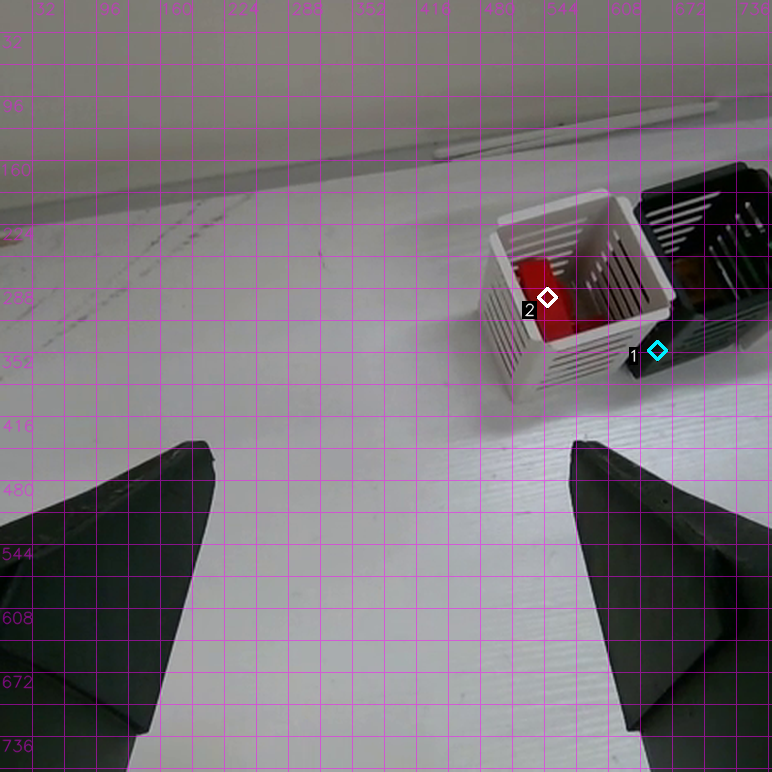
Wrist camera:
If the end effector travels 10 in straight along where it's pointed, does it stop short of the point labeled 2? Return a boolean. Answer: False
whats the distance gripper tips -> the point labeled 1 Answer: 11.5 in.
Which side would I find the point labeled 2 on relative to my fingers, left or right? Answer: Right.
